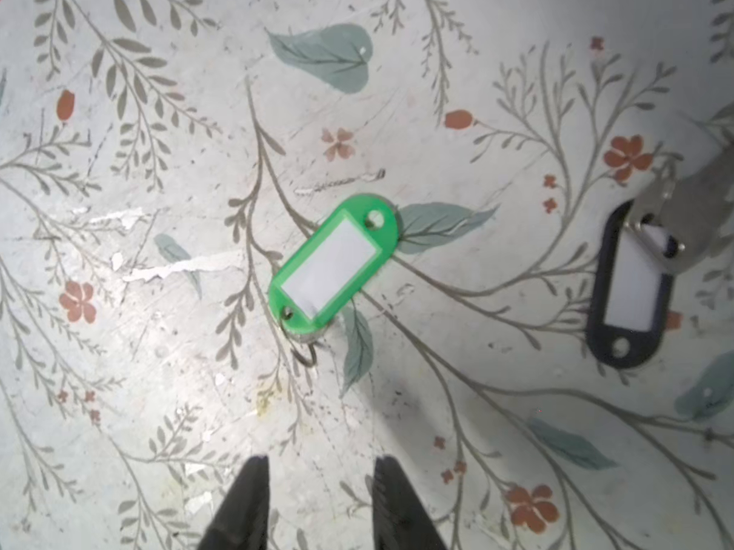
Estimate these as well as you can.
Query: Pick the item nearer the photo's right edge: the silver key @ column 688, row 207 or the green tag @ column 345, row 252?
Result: The silver key.
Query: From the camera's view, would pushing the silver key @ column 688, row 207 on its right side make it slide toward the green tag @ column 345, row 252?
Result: Yes.
